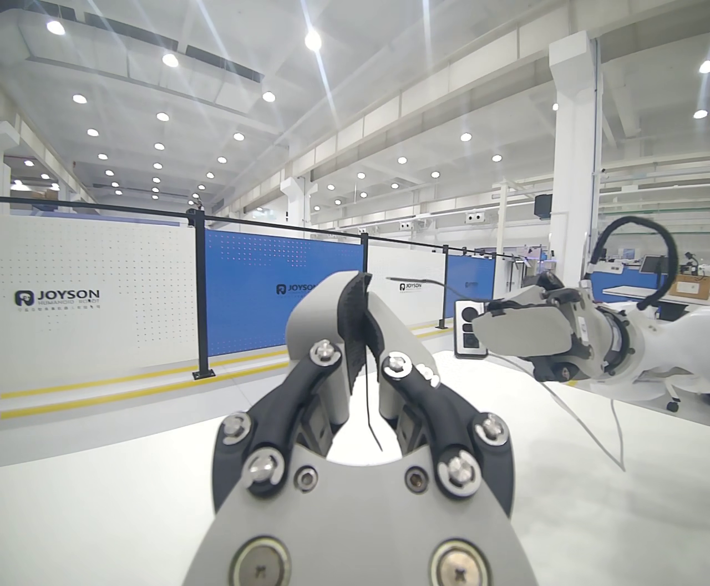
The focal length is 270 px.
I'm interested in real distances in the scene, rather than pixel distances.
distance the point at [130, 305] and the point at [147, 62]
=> Approx. 4.46 m
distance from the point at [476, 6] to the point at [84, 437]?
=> Approx. 5.92 m
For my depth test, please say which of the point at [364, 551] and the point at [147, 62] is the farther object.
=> The point at [147, 62]
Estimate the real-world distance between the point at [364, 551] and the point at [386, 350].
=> Approx. 0.06 m
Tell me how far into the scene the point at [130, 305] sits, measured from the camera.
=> Approx. 1.56 m
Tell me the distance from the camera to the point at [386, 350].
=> Approx. 0.09 m
